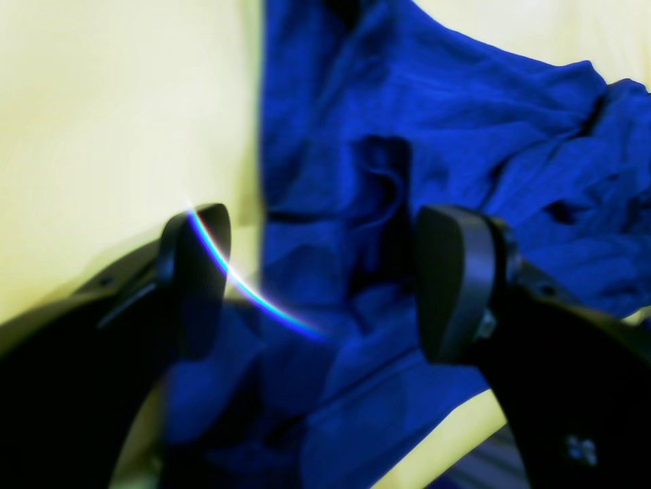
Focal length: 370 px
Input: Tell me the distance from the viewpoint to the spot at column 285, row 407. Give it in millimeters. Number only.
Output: 120
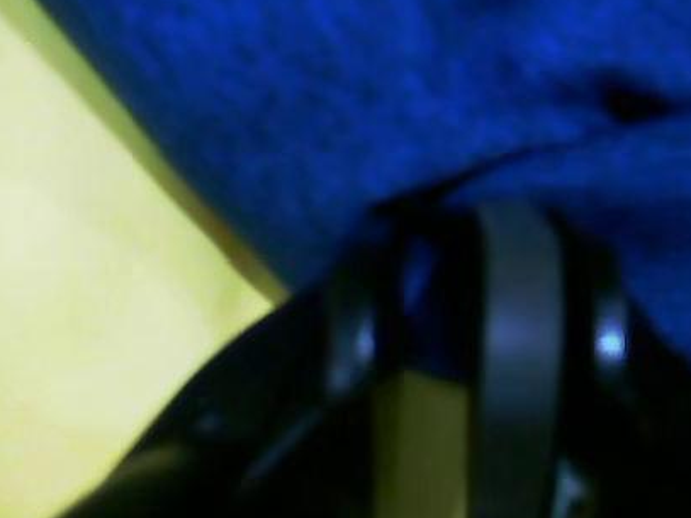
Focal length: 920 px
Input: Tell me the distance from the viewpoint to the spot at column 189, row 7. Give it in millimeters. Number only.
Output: 110
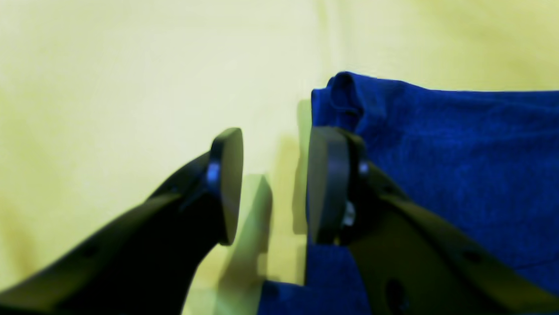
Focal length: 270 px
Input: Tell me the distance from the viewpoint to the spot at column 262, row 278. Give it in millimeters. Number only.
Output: 159
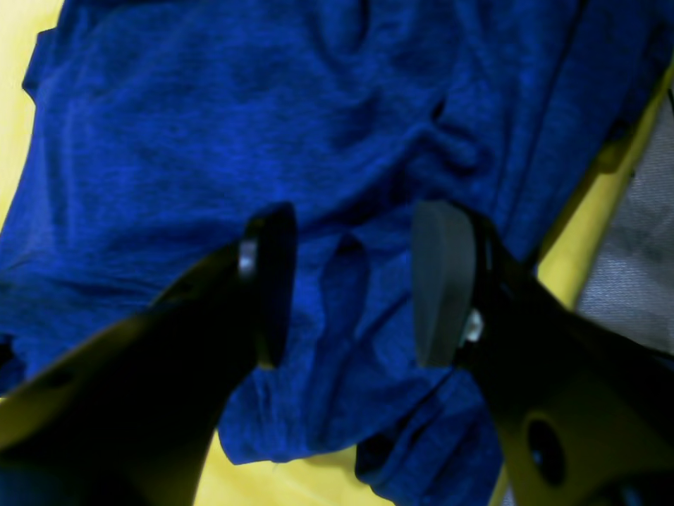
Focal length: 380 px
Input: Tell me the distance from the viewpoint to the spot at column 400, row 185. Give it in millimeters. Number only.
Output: 161
